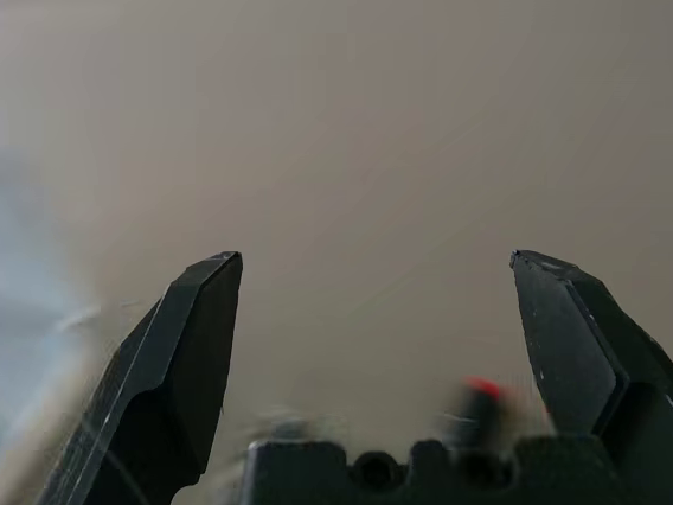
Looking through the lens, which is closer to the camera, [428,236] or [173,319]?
[173,319]

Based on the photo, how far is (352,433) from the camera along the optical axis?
0.633 ft

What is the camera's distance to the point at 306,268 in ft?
0.828

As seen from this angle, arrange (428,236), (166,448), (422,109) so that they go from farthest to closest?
(422,109) → (428,236) → (166,448)

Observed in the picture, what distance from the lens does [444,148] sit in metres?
0.299

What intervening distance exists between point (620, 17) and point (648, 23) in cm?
2.3

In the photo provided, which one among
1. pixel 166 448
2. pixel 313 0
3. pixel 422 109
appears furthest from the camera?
pixel 313 0

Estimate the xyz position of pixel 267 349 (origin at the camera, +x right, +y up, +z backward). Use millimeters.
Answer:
(-33, -46, -225)

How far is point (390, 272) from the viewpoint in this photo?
0.243 metres

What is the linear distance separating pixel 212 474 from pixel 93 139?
28.4 cm

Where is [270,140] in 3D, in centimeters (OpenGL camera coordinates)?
(-4.7, 7.9, -33.0)

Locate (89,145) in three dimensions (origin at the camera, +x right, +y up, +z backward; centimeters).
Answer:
(-19.0, 8.3, -35.7)

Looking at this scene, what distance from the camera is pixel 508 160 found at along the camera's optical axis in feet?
0.928

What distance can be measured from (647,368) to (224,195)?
10.28 inches

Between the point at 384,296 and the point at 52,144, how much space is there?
0.984 feet

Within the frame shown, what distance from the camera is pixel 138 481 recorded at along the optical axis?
0.073 metres

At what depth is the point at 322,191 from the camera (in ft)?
0.950

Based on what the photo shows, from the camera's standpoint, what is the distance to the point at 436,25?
410 millimetres

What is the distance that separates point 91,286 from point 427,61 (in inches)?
11.56

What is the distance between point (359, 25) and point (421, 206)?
24.6 centimetres

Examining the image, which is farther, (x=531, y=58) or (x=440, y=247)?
(x=531, y=58)

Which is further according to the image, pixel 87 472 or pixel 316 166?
pixel 316 166

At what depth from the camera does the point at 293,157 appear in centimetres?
31.5
